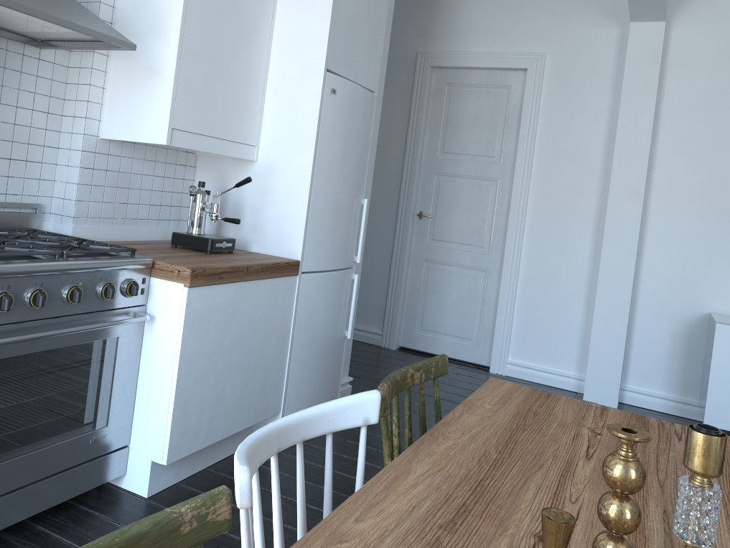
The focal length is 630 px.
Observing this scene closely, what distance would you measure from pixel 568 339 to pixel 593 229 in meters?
0.83

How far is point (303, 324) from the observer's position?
10.4 feet

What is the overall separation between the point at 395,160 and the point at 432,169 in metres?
0.32

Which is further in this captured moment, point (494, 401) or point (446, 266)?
point (446, 266)

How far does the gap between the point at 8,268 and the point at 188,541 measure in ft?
4.57

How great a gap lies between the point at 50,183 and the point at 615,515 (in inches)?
102

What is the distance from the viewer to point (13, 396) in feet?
6.58

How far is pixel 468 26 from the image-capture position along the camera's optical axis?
4891mm

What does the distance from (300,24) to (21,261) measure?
173cm

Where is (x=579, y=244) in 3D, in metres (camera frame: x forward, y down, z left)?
(4.66, -0.22, -1.58)

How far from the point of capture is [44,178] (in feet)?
8.73

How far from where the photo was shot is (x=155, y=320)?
2429 millimetres

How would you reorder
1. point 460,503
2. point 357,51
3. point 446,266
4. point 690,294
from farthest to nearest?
point 446,266 → point 690,294 → point 357,51 → point 460,503

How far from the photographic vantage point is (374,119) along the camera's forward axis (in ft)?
11.6

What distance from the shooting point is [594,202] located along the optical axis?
459 centimetres

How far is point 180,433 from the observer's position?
8.14ft

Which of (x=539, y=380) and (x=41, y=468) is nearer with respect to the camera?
(x=41, y=468)

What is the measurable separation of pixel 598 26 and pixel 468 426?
3.95 m

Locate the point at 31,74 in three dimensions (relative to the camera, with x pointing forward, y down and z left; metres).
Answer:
(2.51, -0.81, 1.37)

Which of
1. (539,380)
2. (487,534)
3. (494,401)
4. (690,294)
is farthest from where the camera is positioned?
(539,380)

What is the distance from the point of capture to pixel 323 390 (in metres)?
3.46

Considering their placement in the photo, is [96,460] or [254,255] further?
[254,255]

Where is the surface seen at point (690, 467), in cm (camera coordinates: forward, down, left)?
(70, 20, -35)
